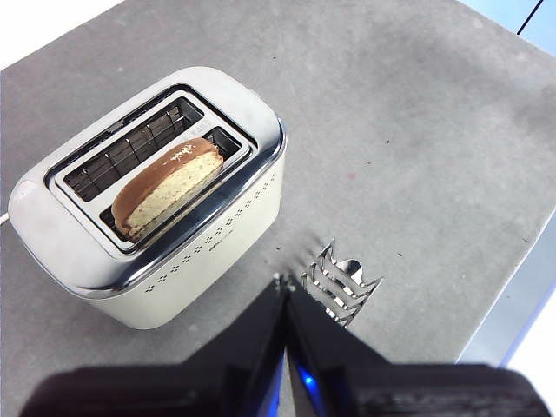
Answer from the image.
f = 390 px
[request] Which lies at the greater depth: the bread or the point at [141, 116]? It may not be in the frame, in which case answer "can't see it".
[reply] The point at [141, 116]
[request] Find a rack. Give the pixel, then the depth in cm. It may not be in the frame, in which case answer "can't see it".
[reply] [340, 284], 50.9 cm
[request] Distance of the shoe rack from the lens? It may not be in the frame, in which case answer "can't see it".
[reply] can't see it
